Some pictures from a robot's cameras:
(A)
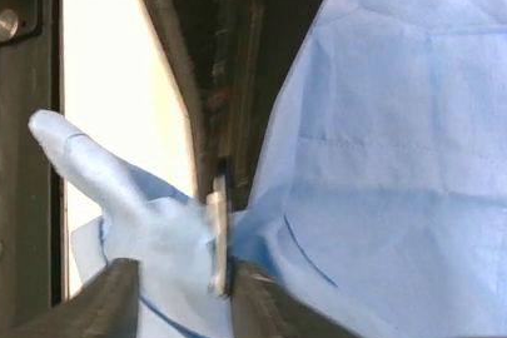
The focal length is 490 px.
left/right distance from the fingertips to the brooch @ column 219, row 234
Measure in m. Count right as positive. 0.013
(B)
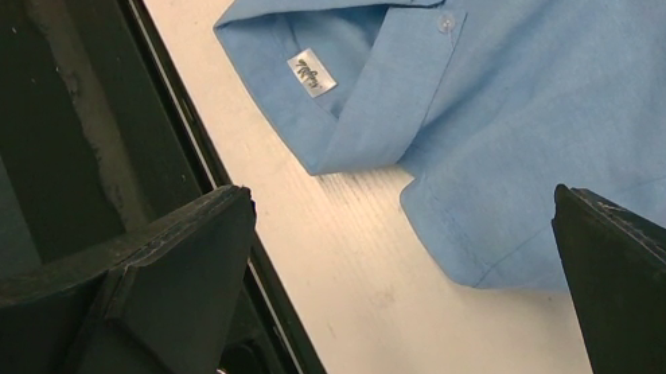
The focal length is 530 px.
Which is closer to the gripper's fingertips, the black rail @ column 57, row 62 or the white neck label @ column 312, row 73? white neck label
